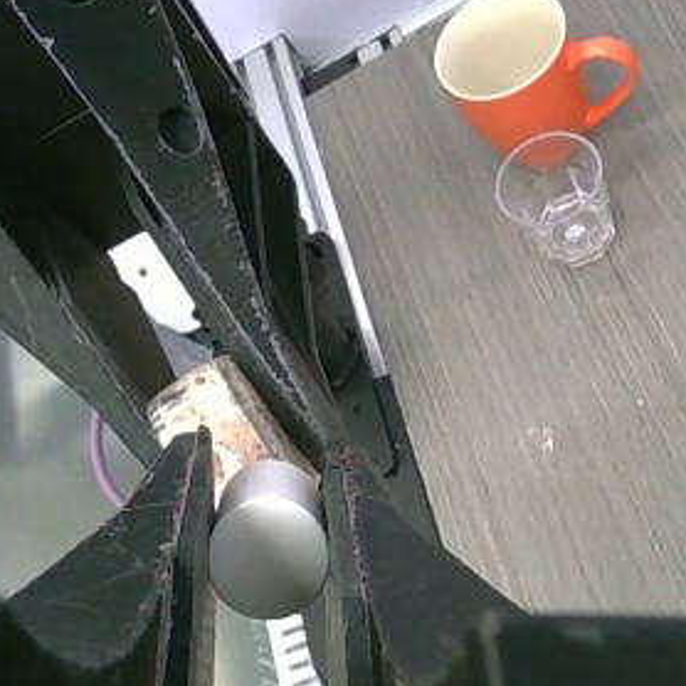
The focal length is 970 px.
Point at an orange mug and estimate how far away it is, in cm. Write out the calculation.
Position in the image: (509, 65)
Edges: (469, 2), (593, 126)
Span in the image = sqrt((593 - 469)^2 + (126 - 2)^2) = 175 px
Actual span ≈ 11.2 cm
Depth = focal length * actual span / span in the image = 970 * 11.2 / 175 = 62.1 cm
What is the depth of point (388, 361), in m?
0.657
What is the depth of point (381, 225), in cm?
70.2
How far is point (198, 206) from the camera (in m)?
0.183
